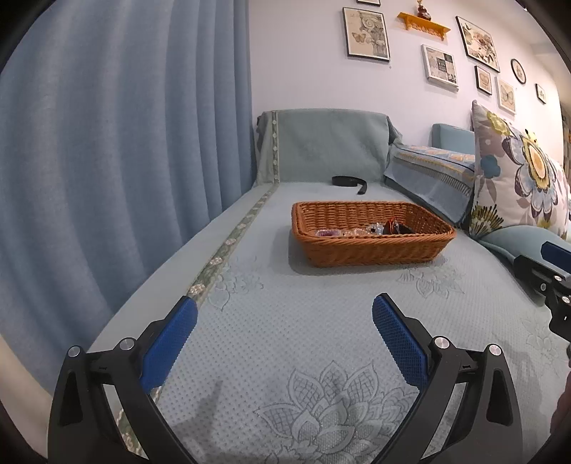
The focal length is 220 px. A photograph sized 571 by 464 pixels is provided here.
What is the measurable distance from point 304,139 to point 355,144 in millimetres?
294

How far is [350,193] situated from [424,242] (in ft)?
2.00

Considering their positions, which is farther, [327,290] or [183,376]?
[327,290]

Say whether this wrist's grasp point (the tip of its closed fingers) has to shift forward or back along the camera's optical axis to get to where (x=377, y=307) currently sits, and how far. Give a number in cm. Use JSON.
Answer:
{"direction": "back", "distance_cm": 2.6}

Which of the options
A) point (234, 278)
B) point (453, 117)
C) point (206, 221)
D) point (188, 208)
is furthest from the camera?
point (453, 117)

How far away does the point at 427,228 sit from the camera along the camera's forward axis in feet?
1.25

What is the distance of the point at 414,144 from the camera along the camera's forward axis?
124.7 cm

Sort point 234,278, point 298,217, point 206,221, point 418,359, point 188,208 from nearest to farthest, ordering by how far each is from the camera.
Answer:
point 418,359
point 234,278
point 298,217
point 188,208
point 206,221

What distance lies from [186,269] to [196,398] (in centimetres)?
26.7

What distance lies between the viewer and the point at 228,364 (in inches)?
7.46

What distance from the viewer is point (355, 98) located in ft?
3.85

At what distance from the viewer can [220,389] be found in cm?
16.3

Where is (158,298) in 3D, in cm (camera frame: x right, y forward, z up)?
(-20.2, 30.0, -9.9)

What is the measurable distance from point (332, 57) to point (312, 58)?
132 mm

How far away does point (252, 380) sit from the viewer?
17.3cm

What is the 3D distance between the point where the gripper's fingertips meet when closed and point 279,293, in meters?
0.17

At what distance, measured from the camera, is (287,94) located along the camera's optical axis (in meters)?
1.21

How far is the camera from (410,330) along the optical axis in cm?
7.3

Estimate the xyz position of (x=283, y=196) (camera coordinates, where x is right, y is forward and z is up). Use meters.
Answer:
(-0.008, 0.844, 0.154)

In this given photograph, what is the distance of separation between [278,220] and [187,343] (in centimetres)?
39.8

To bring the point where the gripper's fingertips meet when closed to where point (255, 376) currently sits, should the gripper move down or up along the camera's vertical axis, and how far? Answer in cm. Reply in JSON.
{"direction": "down", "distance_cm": 9.9}

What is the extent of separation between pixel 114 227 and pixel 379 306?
18.37 inches

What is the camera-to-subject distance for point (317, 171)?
1186 mm

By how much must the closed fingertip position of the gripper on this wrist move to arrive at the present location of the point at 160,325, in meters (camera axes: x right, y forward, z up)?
(-0.054, -0.053, -0.004)

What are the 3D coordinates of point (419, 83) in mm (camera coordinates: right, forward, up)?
(951, 1049, 1079)

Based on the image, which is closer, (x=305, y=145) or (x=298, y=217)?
(x=298, y=217)

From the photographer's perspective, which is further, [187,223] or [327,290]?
[187,223]
